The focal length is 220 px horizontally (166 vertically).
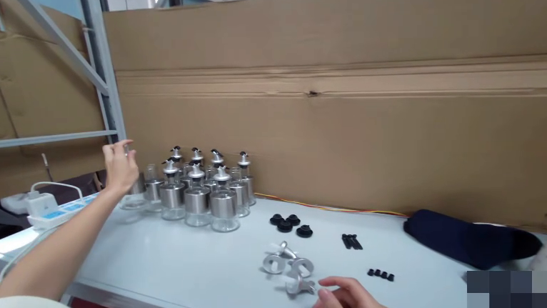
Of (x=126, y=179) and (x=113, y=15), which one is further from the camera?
(x=113, y=15)

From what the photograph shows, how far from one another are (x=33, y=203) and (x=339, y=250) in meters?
0.627

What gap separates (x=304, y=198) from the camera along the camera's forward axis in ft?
1.952

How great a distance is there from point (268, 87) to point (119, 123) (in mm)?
448

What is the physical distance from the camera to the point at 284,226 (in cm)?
45.9

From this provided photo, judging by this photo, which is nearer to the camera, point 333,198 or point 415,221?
point 415,221

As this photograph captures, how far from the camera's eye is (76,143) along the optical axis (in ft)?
1.801

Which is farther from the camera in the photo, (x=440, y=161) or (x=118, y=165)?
(x=440, y=161)

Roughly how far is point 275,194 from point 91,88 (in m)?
0.617

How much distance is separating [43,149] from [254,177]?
1.680 ft

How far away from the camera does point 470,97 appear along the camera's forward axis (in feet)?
1.599

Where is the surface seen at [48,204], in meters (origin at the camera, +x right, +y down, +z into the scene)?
(-0.496, 0.146, 0.432)

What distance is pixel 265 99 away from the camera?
1.789 ft

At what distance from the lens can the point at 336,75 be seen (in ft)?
1.678

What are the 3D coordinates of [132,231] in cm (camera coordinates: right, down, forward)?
(-29.7, 21.4, 42.7)

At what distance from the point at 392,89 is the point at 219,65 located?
382 mm

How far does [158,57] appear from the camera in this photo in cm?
55.0

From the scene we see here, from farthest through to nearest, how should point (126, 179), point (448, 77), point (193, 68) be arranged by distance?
1. point (193, 68)
2. point (448, 77)
3. point (126, 179)

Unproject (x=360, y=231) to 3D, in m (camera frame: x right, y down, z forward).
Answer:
(0.176, 0.212, 0.473)

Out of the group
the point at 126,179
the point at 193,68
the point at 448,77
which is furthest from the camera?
the point at 193,68

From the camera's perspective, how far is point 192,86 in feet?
1.830

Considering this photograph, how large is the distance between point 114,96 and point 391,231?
80.8 centimetres

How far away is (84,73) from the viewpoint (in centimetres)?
52.7
